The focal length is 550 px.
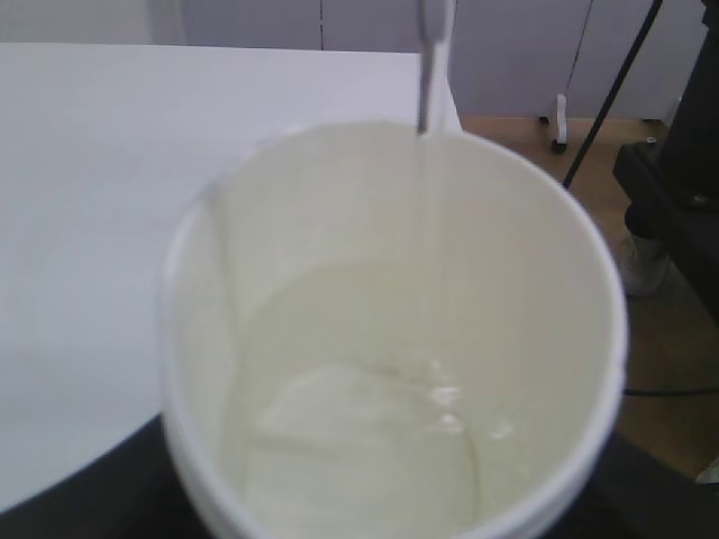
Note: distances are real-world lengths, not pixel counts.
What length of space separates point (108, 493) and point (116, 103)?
483mm

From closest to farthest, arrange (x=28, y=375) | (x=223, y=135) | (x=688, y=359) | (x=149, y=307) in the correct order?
(x=28, y=375)
(x=149, y=307)
(x=223, y=135)
(x=688, y=359)

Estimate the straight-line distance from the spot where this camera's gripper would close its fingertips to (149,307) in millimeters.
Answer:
217

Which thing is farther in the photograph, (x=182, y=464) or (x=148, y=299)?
(x=148, y=299)

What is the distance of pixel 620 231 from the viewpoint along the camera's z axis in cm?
159.0

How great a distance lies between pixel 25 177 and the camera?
0.395 m

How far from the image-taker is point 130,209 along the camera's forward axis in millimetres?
371

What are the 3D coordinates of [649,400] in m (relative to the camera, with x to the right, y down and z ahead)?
(0.614, 0.315, 1.179)

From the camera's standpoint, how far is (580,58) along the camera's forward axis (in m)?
1.839

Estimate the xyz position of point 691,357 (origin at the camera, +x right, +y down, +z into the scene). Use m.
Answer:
(0.750, 0.241, 1.261)

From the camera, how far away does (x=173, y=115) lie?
47.6cm

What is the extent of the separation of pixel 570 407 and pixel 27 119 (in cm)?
49.7

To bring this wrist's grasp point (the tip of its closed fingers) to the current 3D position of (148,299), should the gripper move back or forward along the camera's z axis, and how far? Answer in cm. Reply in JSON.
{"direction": "forward", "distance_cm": 18.7}

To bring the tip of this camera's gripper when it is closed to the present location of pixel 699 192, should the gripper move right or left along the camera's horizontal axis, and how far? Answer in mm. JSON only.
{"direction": "right", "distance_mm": 190}

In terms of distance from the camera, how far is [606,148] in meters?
1.940

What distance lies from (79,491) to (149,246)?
11.38 inches

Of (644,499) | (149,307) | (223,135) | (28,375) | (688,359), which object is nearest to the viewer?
(644,499)

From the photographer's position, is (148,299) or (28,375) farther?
(148,299)

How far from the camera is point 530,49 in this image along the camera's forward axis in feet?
5.911

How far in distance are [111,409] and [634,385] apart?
47.34 inches

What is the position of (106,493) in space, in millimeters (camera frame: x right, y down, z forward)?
(-32, 31, 70)

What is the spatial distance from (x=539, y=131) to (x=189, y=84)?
5.749ft

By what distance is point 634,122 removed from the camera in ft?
6.796

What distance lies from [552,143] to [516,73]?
0.959 ft

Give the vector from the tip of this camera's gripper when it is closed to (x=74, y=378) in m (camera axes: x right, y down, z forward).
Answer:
(-0.138, 0.029, 0.145)

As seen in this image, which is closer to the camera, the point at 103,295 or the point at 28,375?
the point at 28,375

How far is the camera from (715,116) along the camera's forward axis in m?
0.301
